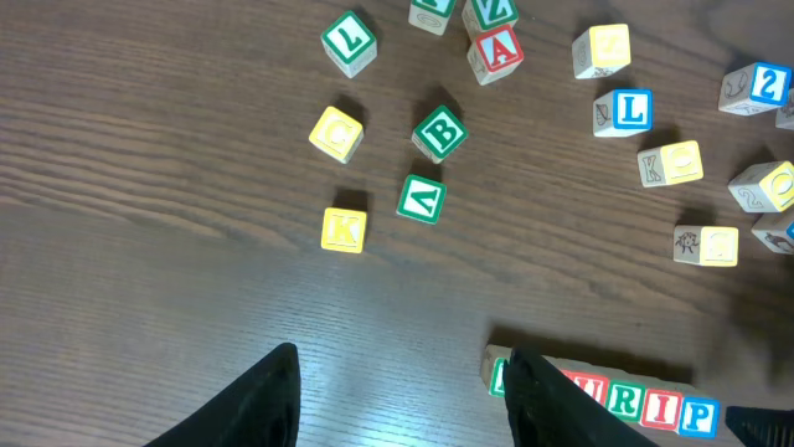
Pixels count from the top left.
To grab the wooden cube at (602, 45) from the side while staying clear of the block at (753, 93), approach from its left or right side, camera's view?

Left

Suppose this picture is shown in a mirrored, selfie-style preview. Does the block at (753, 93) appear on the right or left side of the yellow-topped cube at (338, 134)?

Left

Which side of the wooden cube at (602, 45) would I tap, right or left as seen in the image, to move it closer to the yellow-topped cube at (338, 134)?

Right

